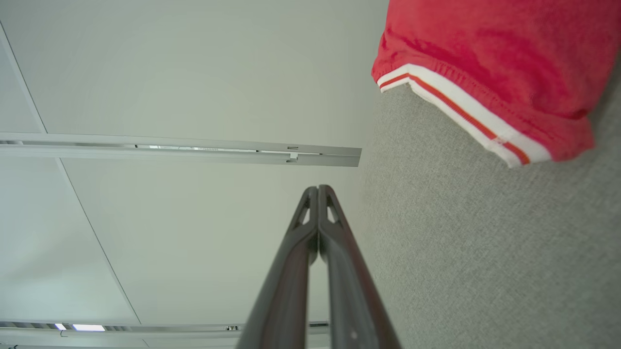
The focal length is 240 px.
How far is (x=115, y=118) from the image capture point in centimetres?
70.7

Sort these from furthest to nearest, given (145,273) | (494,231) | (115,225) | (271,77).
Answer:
1. (145,273)
2. (115,225)
3. (271,77)
4. (494,231)

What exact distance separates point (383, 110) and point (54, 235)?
1.307m

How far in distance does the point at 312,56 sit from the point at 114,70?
0.552 meters

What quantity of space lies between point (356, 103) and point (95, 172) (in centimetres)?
90.0

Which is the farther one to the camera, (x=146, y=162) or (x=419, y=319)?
(x=146, y=162)

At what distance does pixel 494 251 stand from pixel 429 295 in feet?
0.286

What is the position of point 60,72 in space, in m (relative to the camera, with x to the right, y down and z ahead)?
(-0.698, -0.282, 0.632)

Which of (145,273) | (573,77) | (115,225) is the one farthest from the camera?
(145,273)

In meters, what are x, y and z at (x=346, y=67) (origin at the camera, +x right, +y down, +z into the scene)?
(0.106, -0.304, 0.683)

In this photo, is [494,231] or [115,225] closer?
[494,231]

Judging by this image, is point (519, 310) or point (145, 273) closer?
point (519, 310)

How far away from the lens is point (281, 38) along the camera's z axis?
2.090 ft

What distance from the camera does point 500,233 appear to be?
0.149m

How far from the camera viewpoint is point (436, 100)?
0.147 metres

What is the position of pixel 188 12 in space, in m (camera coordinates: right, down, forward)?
(-0.308, -0.407, 0.592)

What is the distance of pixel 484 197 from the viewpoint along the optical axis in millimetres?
162

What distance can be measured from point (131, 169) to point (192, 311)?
83.6 centimetres

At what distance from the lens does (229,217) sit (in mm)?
925

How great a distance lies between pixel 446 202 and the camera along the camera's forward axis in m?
0.198

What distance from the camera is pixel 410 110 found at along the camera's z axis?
262 mm

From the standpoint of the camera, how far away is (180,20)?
1.966 ft

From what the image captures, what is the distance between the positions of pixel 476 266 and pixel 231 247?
985 mm
